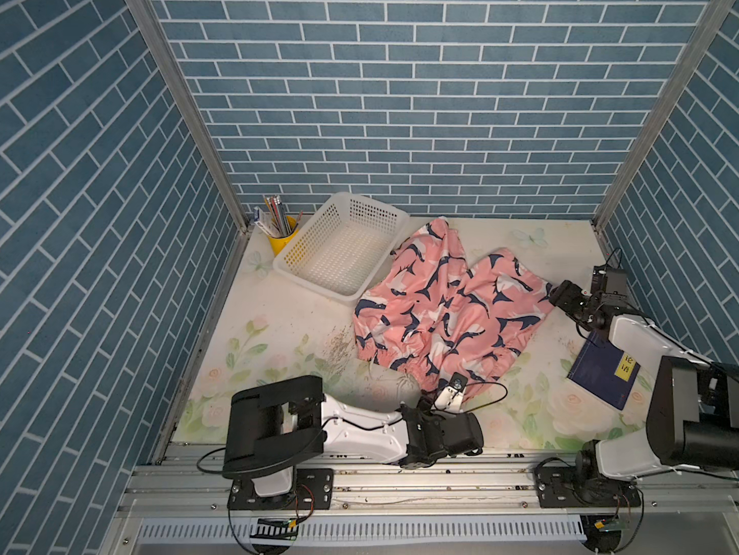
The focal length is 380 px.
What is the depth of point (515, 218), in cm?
125.7
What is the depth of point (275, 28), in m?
0.824
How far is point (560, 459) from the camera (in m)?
0.748
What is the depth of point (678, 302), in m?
0.918
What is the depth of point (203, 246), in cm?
104.8
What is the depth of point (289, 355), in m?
0.941
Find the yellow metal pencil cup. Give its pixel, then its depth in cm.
(277, 243), 106.4 cm
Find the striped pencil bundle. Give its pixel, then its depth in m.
(283, 225), 1.069 m
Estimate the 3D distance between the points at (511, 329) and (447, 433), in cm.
39.6
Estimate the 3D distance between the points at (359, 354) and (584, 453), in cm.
51.6
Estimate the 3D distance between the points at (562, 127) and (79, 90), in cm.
103.8
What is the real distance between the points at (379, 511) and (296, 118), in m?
0.927
